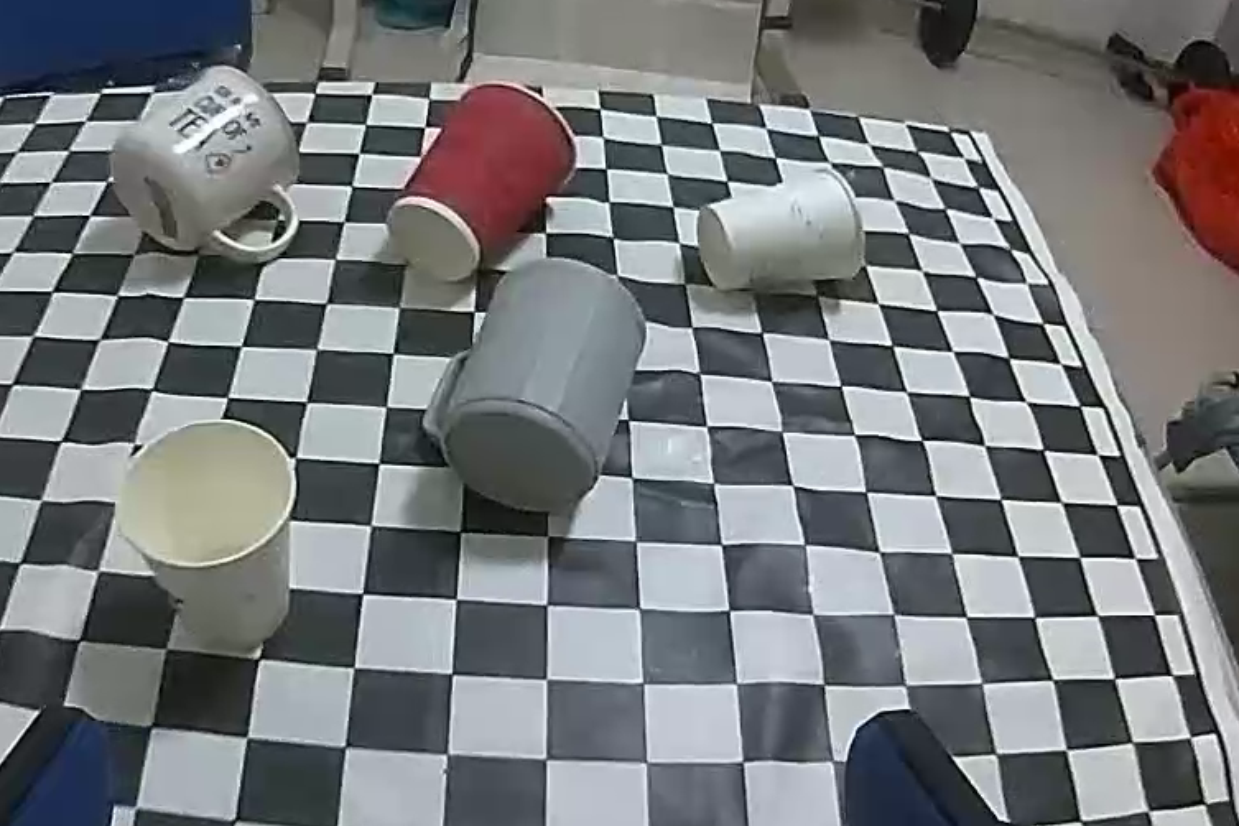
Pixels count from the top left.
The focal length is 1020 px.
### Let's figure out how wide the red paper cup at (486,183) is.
Roughly 8 cm.

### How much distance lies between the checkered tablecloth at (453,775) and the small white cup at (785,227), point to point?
Around 36 cm.

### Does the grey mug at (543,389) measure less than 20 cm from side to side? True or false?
True

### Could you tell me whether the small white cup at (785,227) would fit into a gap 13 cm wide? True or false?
True

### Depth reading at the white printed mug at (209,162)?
Looks like 55 cm.

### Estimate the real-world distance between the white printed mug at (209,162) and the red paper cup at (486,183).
Somewhere around 16 cm.

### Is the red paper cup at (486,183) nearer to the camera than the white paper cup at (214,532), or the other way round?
The white paper cup is nearer.

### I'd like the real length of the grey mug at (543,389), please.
It measures roughly 12 cm.

